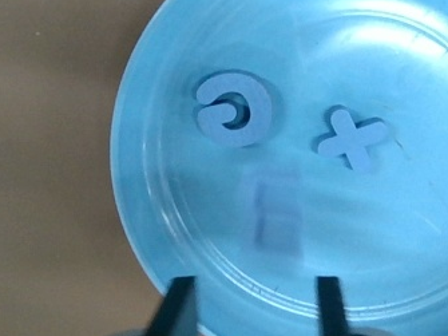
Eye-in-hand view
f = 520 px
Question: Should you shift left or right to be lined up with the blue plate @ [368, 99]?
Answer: Right

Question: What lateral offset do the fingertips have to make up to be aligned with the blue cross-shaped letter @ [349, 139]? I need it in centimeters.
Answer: 3.6 centimeters to the right

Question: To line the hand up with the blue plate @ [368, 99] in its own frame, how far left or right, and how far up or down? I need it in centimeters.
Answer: 4.4 centimeters to the right, 6.2 centimeters up

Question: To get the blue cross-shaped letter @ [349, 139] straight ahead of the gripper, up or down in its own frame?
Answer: Up

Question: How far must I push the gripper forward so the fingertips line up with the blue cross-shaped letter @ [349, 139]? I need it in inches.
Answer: Approx. 2.2 inches

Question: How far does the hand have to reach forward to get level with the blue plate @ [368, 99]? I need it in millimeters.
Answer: Approx. 55 millimeters

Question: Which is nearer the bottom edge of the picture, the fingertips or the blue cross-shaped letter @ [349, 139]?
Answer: The fingertips

